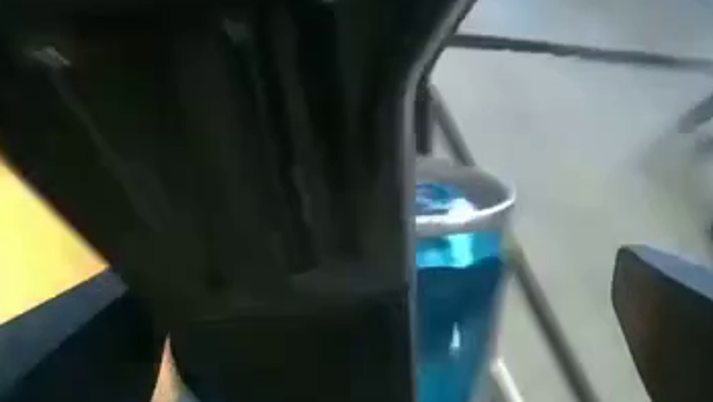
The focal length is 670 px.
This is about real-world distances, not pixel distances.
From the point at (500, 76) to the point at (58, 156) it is 241 centimeters.
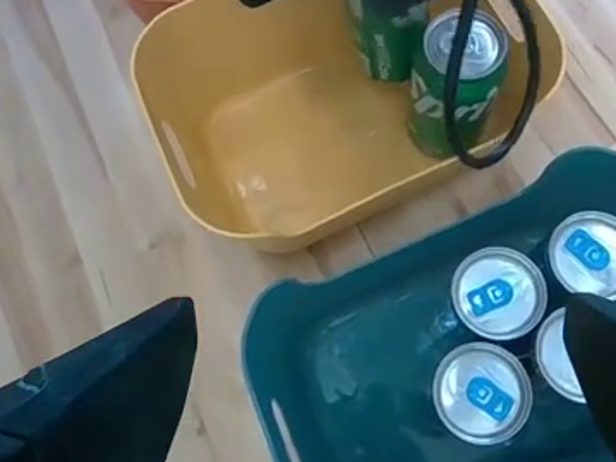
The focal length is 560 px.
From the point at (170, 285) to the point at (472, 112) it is 27 centimeters.
